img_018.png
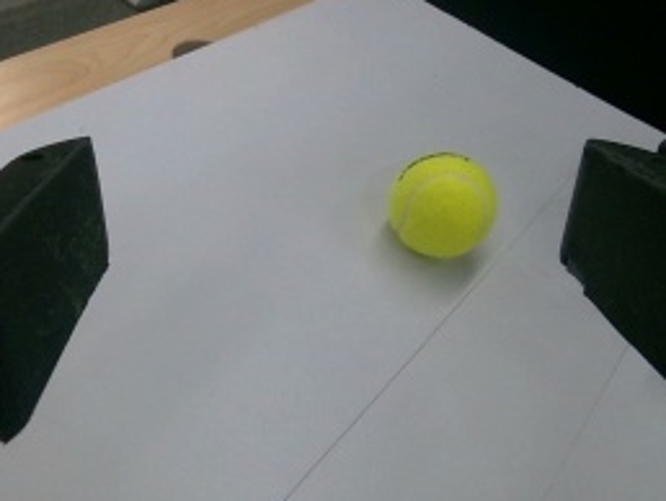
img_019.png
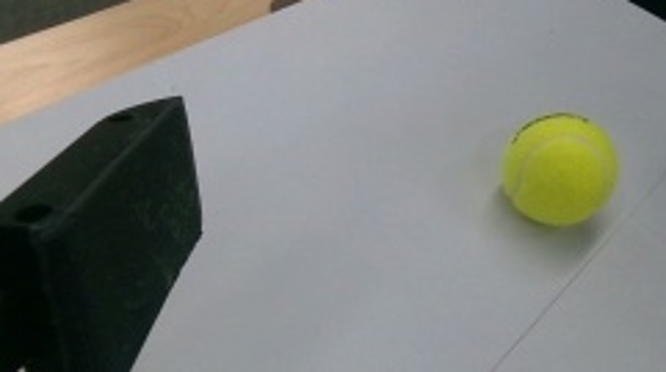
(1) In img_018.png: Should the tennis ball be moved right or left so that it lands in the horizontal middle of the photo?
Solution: Left
